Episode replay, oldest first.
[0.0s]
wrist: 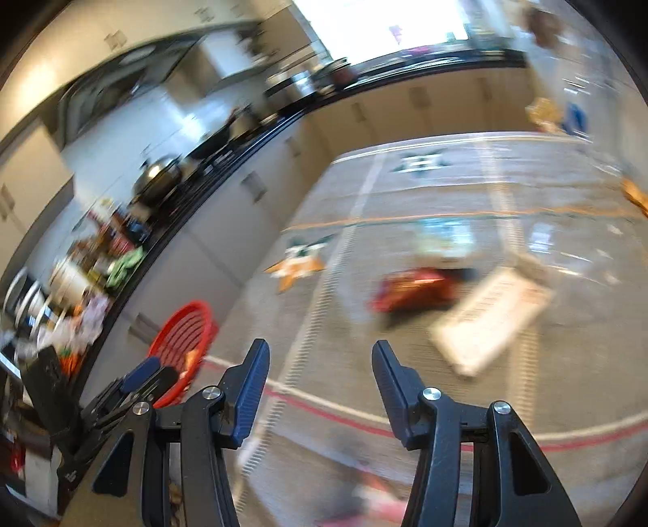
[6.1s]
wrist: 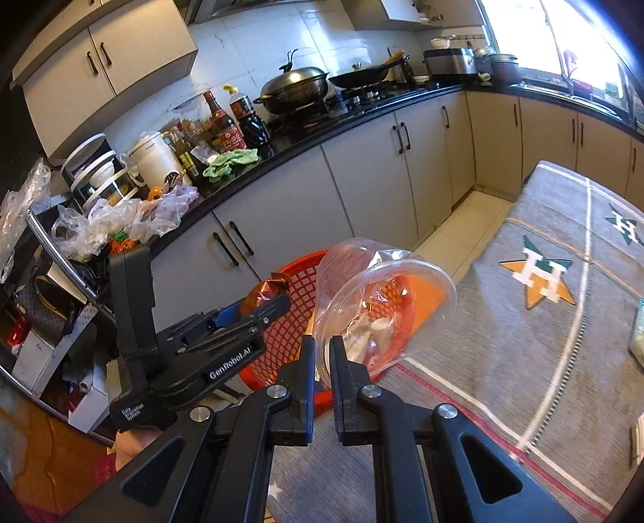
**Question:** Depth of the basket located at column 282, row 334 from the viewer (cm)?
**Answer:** 34.7

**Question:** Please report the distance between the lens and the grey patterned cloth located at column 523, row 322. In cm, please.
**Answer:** 16.5

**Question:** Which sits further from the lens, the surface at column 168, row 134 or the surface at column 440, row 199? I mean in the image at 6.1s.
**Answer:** surface at column 440, row 199

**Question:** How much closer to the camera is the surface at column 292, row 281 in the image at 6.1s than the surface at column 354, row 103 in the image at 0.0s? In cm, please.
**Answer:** 87.5

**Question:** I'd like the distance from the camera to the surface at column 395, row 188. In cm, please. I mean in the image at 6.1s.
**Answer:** 96.9

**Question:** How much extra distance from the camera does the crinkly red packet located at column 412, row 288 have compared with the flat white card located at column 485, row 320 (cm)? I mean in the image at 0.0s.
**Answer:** 3.4

